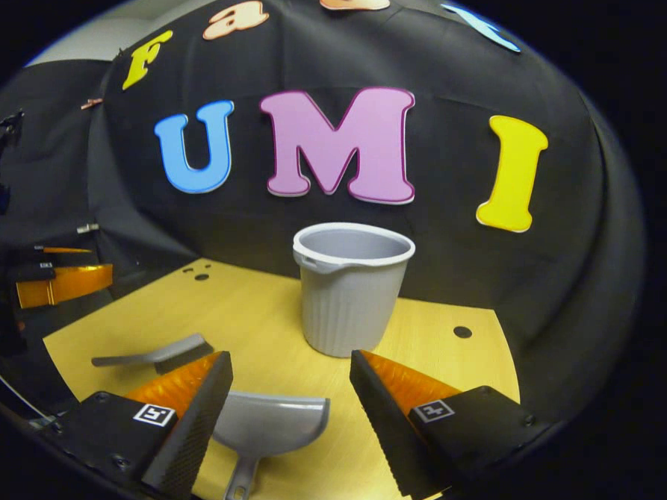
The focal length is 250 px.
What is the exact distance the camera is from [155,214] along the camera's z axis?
640mm

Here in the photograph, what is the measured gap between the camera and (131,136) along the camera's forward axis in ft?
1.63

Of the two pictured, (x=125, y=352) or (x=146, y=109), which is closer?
(x=125, y=352)

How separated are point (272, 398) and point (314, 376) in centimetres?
9.8

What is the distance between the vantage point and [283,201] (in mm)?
590

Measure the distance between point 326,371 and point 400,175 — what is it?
48.3 cm

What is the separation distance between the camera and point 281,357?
0.43m

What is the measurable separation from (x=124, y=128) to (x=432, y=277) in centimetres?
111.5

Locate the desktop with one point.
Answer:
(255, 308)

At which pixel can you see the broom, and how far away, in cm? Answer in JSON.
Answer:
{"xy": [157, 352], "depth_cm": 31.4}

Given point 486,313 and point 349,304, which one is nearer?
point 349,304

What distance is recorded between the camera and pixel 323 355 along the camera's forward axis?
0.45 metres

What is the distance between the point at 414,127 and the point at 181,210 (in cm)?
72.2

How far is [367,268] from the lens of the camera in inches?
13.60

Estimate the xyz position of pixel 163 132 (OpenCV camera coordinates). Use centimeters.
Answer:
(-51.8, -44.4, 53.1)

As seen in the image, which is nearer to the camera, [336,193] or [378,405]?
[378,405]

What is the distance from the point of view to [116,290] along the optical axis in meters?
0.65

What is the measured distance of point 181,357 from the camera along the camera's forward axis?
34.5 cm

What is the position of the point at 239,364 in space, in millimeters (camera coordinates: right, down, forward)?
(-175, 258, 393)
